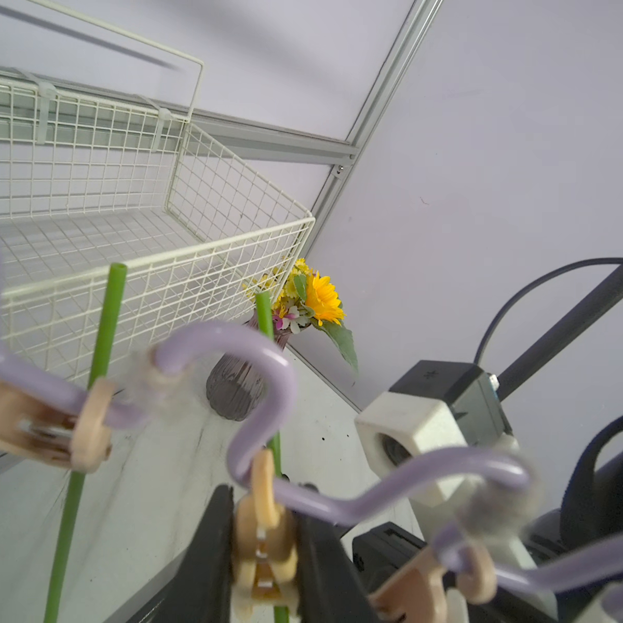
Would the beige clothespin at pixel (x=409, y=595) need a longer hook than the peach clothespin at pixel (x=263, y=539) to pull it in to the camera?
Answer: yes
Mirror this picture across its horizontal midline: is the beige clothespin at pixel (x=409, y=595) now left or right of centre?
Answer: right
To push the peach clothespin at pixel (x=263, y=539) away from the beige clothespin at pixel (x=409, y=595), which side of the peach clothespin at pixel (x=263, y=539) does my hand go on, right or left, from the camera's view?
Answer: right
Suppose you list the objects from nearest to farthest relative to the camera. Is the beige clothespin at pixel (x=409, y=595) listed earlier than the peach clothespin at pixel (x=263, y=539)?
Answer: no
